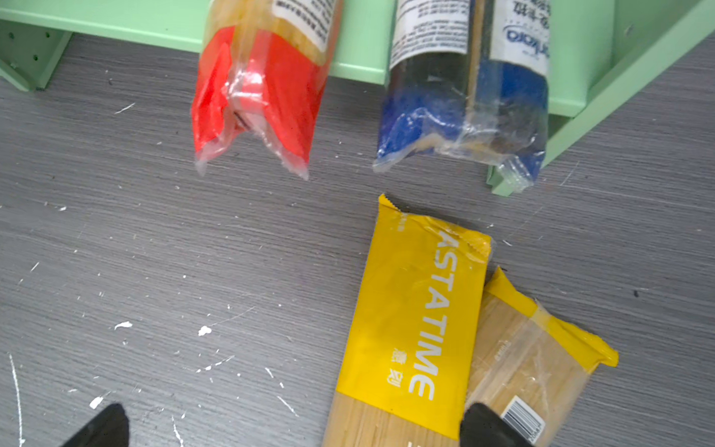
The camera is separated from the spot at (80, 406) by 251 mm.
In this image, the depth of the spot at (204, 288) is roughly 284 mm.
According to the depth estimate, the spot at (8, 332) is 262 mm from the camera.
